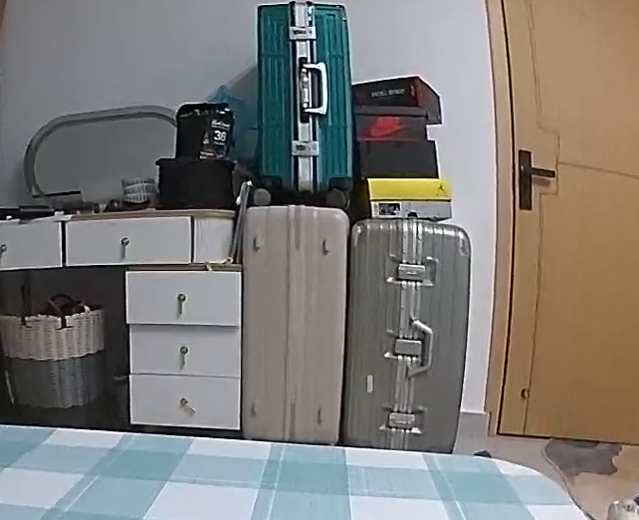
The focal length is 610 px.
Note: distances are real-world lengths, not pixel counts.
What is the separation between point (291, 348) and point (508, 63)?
158.8 cm

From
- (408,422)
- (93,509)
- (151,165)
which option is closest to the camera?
(93,509)

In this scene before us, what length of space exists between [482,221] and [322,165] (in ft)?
2.578

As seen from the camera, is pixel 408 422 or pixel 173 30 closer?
pixel 408 422

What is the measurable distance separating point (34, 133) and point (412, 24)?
167.5 cm

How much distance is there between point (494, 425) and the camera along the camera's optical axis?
246.0cm

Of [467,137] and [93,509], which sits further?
[467,137]

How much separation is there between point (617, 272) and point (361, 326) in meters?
1.348

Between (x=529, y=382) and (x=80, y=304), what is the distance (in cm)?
182.5

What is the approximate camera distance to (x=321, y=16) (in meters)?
2.066

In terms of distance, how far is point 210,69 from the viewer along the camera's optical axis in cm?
247.1

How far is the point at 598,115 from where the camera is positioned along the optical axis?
249.1cm

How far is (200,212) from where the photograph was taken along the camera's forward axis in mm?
1923

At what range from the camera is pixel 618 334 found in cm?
248.0

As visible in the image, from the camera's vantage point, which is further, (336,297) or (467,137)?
(467,137)

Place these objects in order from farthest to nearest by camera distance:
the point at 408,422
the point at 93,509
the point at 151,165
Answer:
the point at 151,165
the point at 408,422
the point at 93,509

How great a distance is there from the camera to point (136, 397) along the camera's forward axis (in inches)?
76.71

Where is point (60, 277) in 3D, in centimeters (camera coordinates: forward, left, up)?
(213.8, 95.2, -3.7)

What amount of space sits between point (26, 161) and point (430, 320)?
1757mm

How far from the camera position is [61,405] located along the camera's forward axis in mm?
1936

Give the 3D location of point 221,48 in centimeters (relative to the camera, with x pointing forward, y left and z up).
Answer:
(247.2, 36.2, 91.2)

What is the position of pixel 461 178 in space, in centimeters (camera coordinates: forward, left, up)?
(245.4, -58.0, 35.0)

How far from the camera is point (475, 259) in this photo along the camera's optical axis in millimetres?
2446
